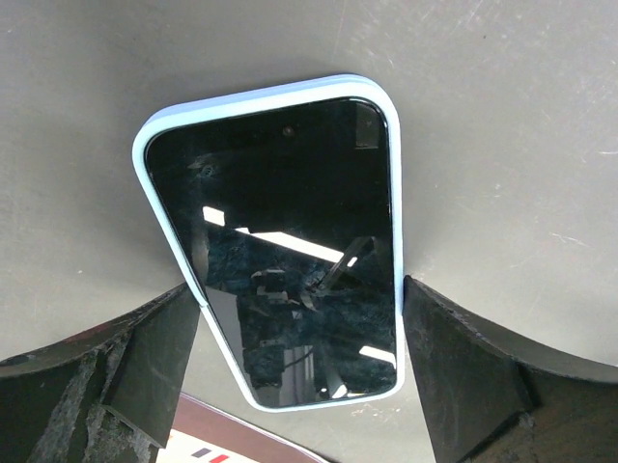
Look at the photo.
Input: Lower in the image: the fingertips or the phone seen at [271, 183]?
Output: the fingertips
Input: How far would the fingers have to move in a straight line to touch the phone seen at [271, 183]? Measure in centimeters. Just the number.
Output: 5.0
